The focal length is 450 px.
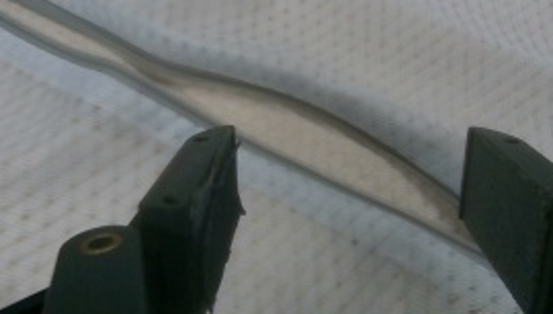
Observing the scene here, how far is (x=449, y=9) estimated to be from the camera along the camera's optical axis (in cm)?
17.6

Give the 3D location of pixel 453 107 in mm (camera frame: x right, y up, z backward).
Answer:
(65, 18, -159)

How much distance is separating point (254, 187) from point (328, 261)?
33 mm

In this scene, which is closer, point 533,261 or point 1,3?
point 533,261

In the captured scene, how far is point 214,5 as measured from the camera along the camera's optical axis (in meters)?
0.172

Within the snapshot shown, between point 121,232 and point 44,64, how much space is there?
0.122m

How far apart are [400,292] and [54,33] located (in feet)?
0.499

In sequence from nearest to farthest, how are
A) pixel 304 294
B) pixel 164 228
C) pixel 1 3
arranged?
pixel 164 228 → pixel 304 294 → pixel 1 3

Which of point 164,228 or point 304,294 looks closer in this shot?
point 164,228

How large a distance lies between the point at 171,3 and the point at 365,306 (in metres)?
0.128

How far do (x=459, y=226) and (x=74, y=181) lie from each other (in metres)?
0.123

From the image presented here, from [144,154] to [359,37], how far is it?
9.0cm

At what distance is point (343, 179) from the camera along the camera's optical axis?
0.488 ft

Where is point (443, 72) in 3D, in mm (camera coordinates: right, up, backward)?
(64, 32, -165)

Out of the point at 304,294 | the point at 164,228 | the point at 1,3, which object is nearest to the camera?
the point at 164,228

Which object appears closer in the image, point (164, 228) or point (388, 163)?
point (164, 228)

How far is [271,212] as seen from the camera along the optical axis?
14.6 cm

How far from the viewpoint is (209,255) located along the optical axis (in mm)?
77

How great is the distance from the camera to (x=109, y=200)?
0.475ft

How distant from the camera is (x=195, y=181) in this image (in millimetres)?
77

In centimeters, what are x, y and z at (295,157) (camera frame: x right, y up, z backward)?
(0.7, 0.0, -15.2)

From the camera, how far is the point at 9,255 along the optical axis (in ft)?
0.464

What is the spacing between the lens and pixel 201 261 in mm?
72
